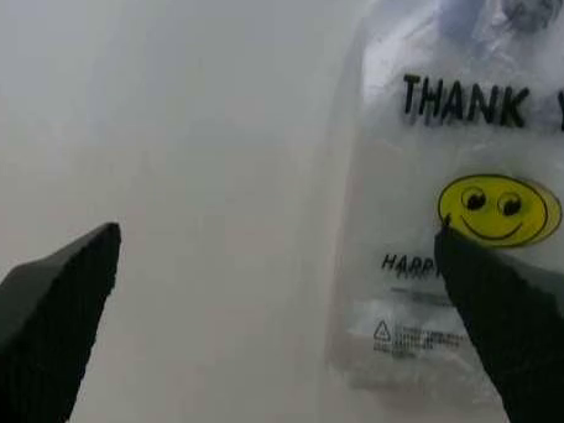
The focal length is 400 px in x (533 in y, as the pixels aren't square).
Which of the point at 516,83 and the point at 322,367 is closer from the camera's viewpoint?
the point at 516,83

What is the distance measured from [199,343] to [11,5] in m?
0.369

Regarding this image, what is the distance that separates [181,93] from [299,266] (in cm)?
21.4

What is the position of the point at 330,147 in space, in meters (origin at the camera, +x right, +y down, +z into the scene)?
(0.056, -0.055, 0.480)

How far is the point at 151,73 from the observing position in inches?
17.45

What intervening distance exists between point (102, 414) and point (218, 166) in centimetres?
32.2

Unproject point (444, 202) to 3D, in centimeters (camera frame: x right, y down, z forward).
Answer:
(17.7, -0.7, 46.1)

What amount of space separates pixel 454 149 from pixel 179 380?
404 millimetres

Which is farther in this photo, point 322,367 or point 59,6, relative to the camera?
point 322,367

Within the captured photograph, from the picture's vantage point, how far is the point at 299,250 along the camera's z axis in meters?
0.507

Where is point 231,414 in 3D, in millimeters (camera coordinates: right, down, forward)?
(-71, 217, 556)

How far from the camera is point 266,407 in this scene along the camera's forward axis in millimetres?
558

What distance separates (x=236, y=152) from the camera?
0.472 meters

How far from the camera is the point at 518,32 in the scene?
428 mm

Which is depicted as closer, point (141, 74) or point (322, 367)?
point (141, 74)

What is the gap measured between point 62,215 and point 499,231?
506mm

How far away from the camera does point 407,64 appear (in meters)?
0.424

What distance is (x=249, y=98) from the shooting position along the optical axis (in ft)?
1.508

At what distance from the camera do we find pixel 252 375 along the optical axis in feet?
1.783

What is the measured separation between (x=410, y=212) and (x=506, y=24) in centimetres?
16.5

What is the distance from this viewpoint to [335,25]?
17.72 inches
